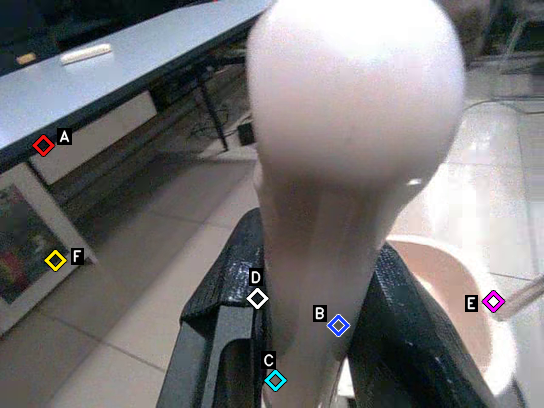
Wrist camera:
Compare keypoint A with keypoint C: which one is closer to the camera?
keypoint C
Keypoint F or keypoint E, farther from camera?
keypoint F
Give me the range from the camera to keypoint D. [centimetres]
approx. 6.2 cm
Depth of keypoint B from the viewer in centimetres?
approx. 6.4 cm
